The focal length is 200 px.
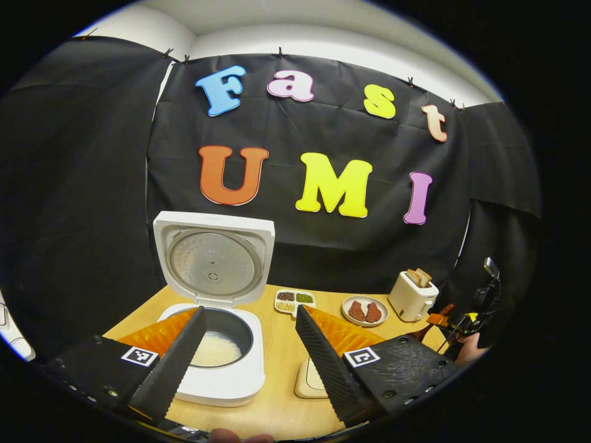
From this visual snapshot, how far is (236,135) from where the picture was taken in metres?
0.751

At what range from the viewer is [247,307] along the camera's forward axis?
1.917 feet

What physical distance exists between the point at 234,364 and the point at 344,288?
30.46 inches

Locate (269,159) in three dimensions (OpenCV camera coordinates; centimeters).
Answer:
(-10.2, -29.9, 78.5)

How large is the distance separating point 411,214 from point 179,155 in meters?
1.125

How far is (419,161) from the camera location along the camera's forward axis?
0.782 meters

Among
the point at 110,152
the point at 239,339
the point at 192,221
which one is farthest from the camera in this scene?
the point at 110,152

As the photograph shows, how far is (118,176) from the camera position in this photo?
0.548m

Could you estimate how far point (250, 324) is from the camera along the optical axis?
36.6 cm

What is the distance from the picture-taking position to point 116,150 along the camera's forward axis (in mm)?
502

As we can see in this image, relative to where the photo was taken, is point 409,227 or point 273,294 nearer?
point 273,294

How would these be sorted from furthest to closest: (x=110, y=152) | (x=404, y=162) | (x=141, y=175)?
(x=404, y=162), (x=141, y=175), (x=110, y=152)

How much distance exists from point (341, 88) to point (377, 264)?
3.189 feet

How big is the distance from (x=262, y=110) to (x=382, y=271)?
3.363ft

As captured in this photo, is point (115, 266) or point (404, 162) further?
point (404, 162)

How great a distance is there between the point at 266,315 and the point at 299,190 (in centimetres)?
56.6

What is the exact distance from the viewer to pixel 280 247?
84.9 cm

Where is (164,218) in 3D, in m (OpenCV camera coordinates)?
(-0.230, -0.006, 0.290)

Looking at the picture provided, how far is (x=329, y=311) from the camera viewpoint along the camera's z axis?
2.054 ft

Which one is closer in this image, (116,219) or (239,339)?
(239,339)

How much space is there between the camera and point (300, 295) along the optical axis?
70.0 centimetres

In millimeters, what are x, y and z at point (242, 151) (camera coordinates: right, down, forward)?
(-214, -341, 768)

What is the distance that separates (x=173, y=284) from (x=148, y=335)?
0.353 m
